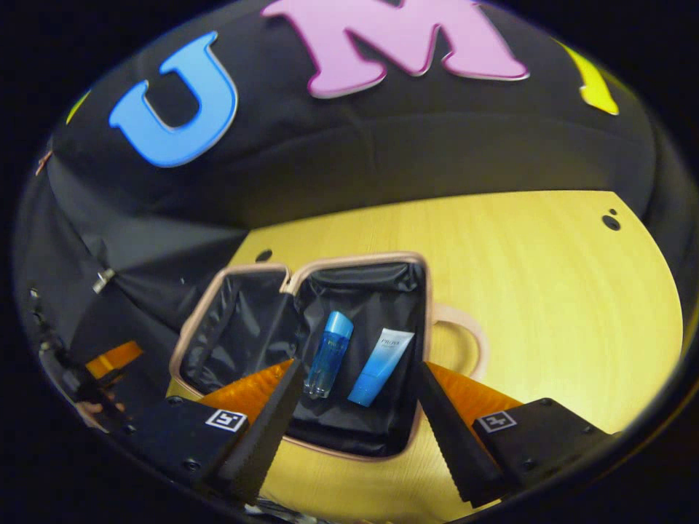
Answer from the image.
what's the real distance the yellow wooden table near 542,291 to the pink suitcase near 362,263 12 inches
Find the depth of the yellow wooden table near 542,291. 11 inches
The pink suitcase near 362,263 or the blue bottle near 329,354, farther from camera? The pink suitcase
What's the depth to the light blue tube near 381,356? 11 inches
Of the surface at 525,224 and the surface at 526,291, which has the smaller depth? The surface at 526,291
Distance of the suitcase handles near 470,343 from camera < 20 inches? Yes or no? Yes
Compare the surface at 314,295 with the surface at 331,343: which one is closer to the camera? The surface at 331,343
